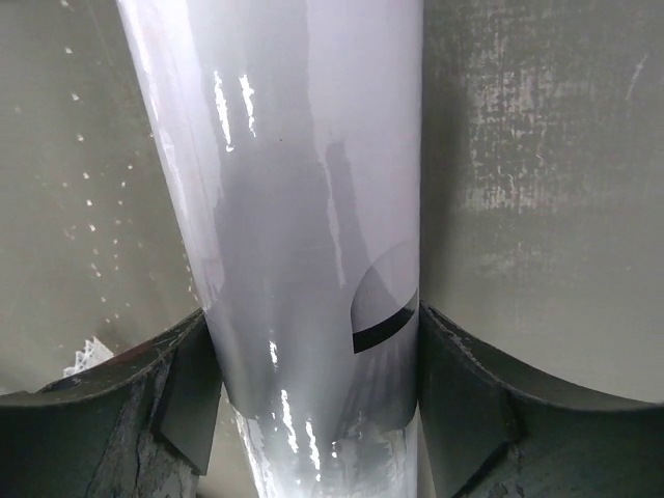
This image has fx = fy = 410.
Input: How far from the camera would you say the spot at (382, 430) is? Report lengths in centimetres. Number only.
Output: 11.4
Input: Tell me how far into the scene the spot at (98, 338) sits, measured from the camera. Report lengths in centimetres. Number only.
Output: 20.6
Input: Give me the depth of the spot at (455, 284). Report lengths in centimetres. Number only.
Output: 15.9
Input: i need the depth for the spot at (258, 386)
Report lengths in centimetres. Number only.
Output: 10.3
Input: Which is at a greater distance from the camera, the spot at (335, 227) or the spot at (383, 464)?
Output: spot at (383, 464)
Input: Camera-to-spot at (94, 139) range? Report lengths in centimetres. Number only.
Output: 15.4
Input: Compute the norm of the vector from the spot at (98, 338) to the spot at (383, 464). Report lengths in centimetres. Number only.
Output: 16.1
